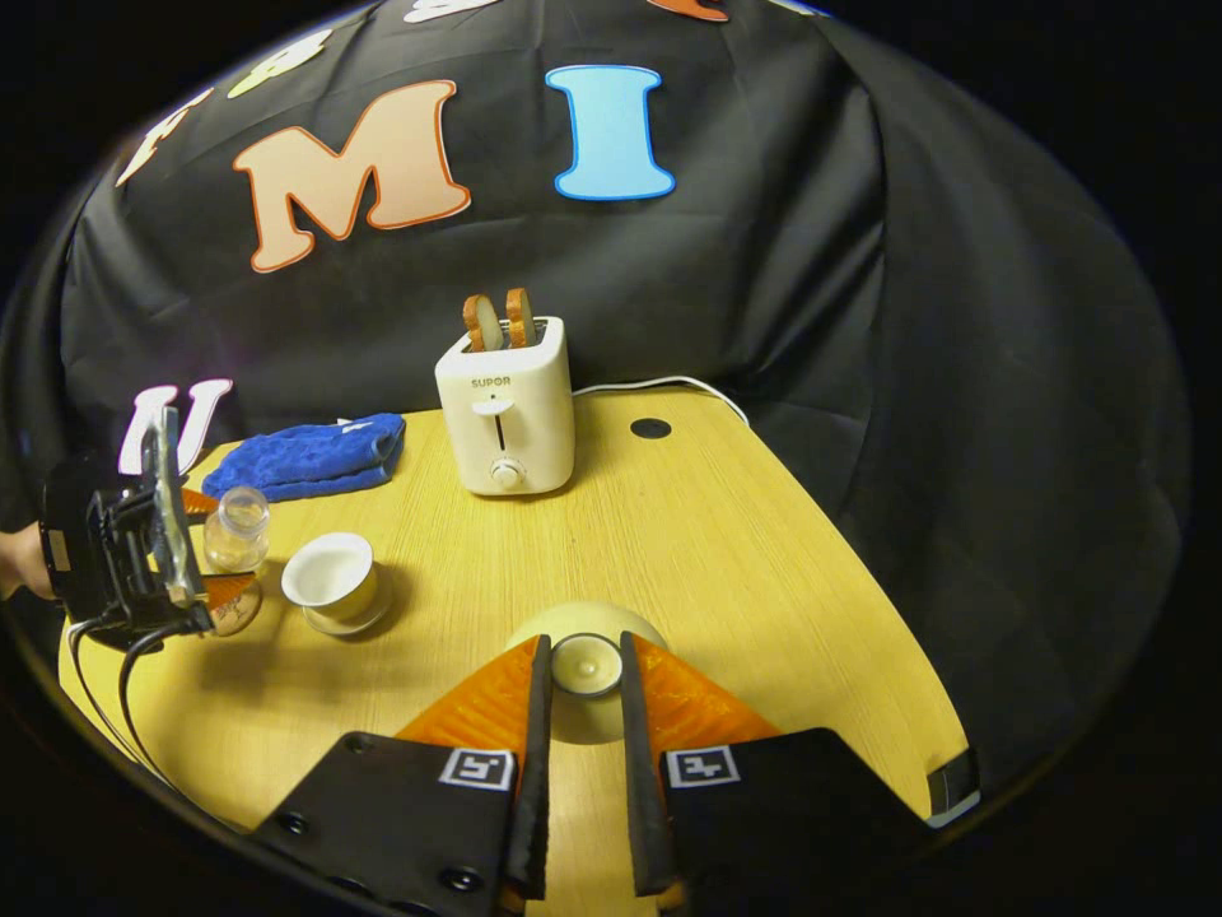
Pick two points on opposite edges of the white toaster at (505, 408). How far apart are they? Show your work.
Real size ≈ 13.0 cm
Edge pixels: (444, 415), (572, 401)
Size in pixels = √((572 - 444)² + (415 - 401)²) = 129 px
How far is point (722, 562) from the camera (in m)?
0.35
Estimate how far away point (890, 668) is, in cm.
22.2
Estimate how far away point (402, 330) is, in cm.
58.6
